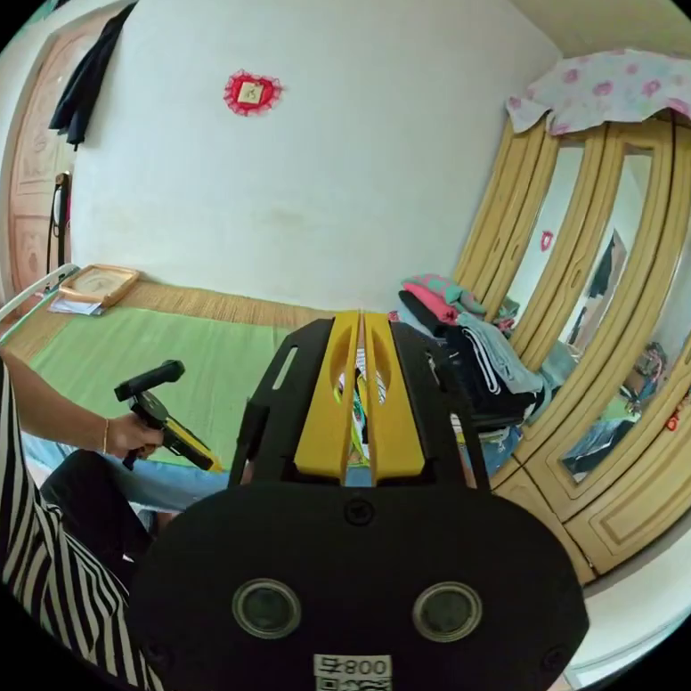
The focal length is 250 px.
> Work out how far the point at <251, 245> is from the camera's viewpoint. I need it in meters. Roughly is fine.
Around 1.52 meters.
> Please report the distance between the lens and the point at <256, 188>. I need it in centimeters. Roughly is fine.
Roughly 133 centimeters from the viewpoint.
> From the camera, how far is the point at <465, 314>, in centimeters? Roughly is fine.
It's 130 centimeters away.
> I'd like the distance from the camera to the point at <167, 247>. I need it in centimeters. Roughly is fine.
138 centimeters.
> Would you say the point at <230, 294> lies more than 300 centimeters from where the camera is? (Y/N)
N
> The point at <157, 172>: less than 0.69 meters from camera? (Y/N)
N
